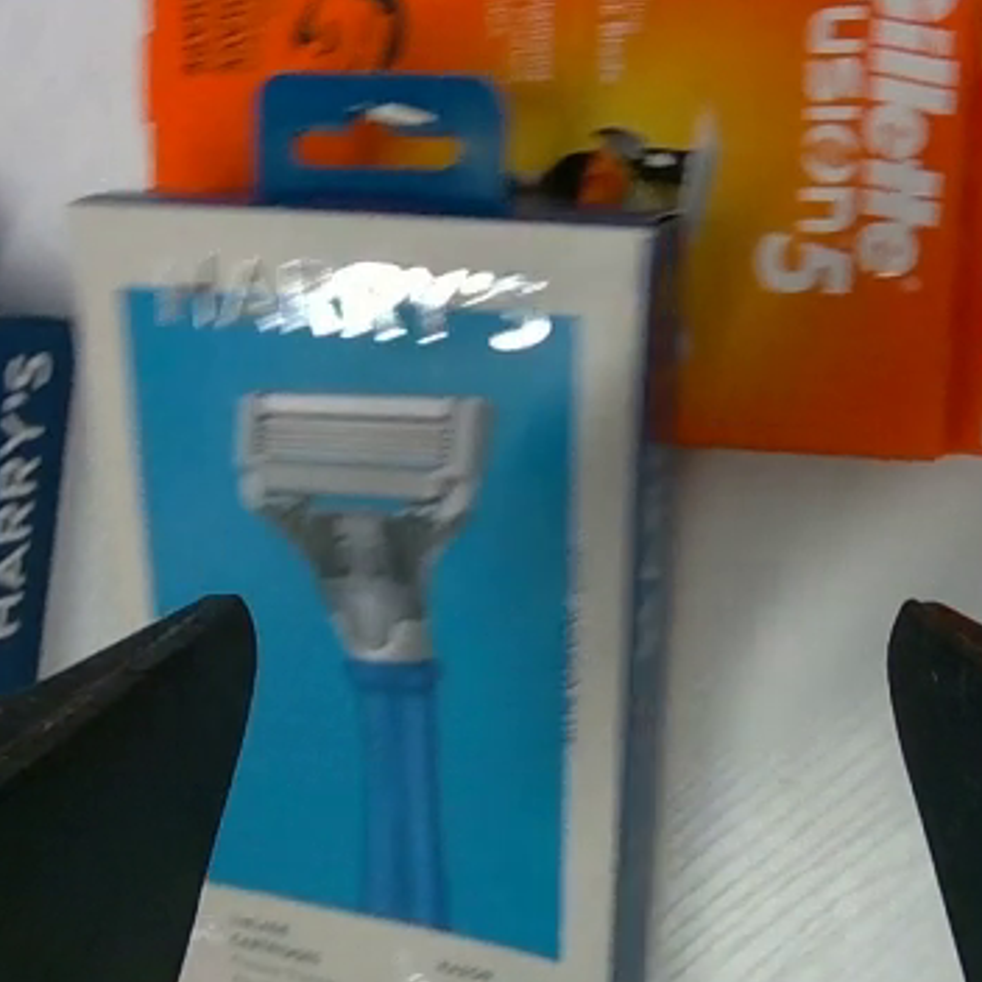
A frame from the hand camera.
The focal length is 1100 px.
<question>For the orange box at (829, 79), what's the left/right correction for the gripper?</question>
<answer>51 mm to the right</answer>
<question>I need the approach-axis distance from the fingertips to the orange box.</question>
<answer>about 106 mm</answer>
